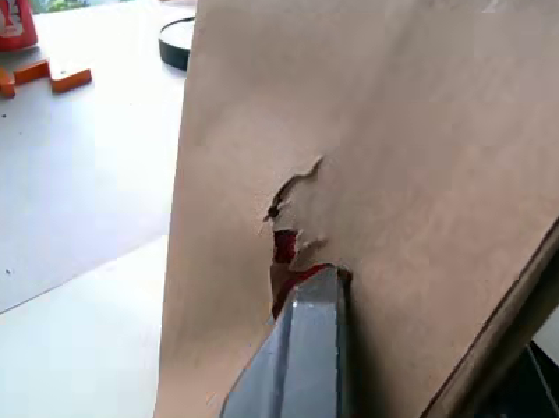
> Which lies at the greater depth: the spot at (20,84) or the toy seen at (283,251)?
spot at (20,84)
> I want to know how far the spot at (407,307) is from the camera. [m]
0.071
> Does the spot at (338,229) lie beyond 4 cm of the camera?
Yes
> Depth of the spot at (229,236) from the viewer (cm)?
13.3
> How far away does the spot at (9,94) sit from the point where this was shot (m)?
0.359
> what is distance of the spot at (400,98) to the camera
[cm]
8.7
